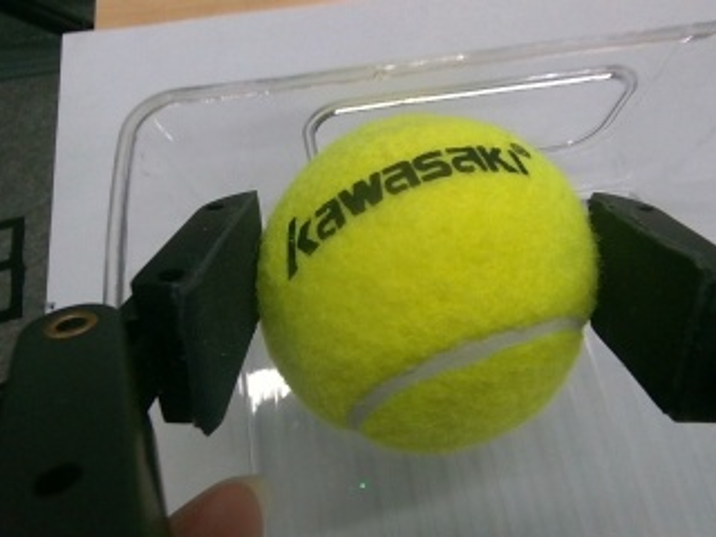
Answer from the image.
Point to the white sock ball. I'd need a view that shows the white sock ball, and this one doesn't.
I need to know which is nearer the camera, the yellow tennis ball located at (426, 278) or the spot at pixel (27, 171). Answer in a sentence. That would be the yellow tennis ball located at (426, 278).
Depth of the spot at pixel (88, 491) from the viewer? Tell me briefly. About 46 millimetres.
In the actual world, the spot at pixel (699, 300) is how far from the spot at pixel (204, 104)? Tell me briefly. Estimated: 100 millimetres.
